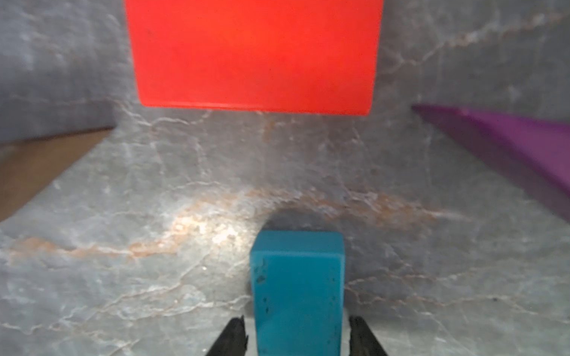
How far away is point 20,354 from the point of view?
12.1cm

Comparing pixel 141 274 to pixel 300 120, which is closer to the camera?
pixel 300 120

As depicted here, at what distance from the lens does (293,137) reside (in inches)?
3.22

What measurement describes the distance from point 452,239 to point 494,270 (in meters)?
0.02

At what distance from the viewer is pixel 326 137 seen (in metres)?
0.08

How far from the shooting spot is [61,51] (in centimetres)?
8.4

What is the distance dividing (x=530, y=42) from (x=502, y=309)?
0.276 ft

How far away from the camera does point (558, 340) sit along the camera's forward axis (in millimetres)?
90

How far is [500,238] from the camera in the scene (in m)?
0.08

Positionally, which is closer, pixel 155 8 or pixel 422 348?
pixel 155 8

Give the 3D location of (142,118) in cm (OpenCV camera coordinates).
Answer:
(-4.7, -1.8, 8.6)

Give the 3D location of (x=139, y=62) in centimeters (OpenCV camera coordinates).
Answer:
(-3.7, -2.7, 6.7)

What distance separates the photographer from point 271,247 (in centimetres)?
8.1

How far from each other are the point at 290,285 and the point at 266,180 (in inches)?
1.31

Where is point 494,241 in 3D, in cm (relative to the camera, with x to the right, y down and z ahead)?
(7.2, 2.0, 8.4)

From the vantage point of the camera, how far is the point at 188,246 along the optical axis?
0.10m

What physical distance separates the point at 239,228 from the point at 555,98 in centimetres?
10.4

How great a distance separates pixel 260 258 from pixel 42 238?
0.09 meters

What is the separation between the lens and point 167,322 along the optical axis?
0.351 feet

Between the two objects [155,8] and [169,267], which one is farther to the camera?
[169,267]

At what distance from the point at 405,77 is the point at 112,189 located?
104mm
